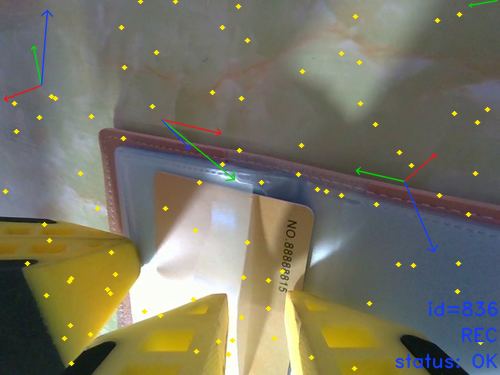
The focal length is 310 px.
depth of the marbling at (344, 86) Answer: 7.6 cm
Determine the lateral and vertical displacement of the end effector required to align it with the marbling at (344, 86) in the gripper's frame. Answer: right 2.1 cm / up 6.3 cm
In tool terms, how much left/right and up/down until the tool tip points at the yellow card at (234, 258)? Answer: left 0.8 cm / up 0.6 cm
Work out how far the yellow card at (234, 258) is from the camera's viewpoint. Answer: 10.5 cm
